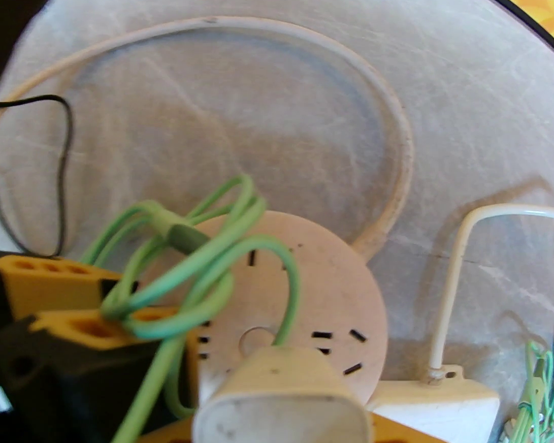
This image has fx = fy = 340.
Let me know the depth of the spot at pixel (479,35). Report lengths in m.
I'd estimate 0.194 m.
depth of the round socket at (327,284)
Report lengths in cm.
The camera is 12.8 cm from the round socket at (327,284).
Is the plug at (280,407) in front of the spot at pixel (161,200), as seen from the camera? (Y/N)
Y.
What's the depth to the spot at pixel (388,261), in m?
Its depth is about 0.161 m.
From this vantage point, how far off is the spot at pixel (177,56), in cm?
Approximately 16.5 cm.
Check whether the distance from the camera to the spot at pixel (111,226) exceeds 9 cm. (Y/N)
Y.
